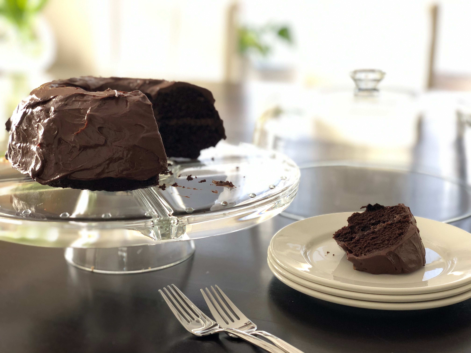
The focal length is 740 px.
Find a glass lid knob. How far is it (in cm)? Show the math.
Location: (367, 81)
Opposite edges: (355, 87), (385, 72)
Span in the image = √((385 - 355)² + (87 - 72)²) = 34 px
Physical span ≈ 4.5 cm
Distance from the camera = focal length × physical span / span in the image = 740 × 4.5 / 34 = 97.9 cm
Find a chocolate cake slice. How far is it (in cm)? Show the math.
Location: (382, 240)
Opposite edges: (336, 231), (425, 249)
Span in the image = √((425 - 336)² + (249 - 231)²) = 91 px
Physical span ≈ 8.4 cm
Distance from the camera = focal length × physical span / span in the image = 740 × 8.4 / 91 = 68.3 cm
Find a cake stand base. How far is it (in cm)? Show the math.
Location: (130, 258)
Opposite edges: (67, 261), (193, 252)
Span in the image = √((193 - 67)² + (261 - 252)²) = 126 px
Physical span ≈ 13.1 cm
Distance from the camera = focal length × physical span / span in the image = 740 × 13.1 / 126 = 76.9 cm
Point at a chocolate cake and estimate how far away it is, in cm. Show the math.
Location: (109, 131)
Opposite edges: (10, 142), (219, 119)
Span in the image = √((219 - 10)² + (142 - 119)²) = 210 px
Physical span ≈ 21.8 cm
Distance from the camera = focal length × physical span / span in the image = 740 × 21.8 / 210 = 76.8 cm
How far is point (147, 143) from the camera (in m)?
0.764
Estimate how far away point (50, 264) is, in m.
0.771
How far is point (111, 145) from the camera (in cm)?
75.5
